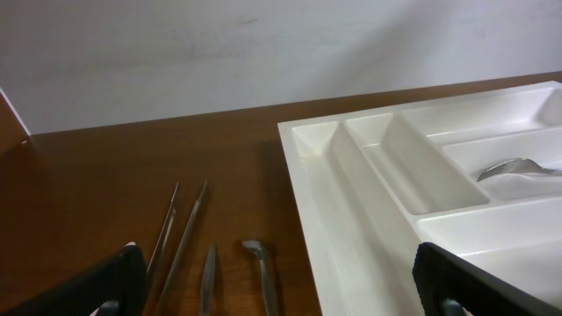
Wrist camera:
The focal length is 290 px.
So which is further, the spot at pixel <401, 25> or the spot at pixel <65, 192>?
spot at pixel <401, 25>
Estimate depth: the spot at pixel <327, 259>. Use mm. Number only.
221
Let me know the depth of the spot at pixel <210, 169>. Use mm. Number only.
432
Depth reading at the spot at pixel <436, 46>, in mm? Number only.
569
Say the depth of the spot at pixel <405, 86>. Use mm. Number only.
606
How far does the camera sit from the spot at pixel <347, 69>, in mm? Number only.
583
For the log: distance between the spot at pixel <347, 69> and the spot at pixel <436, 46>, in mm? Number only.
184
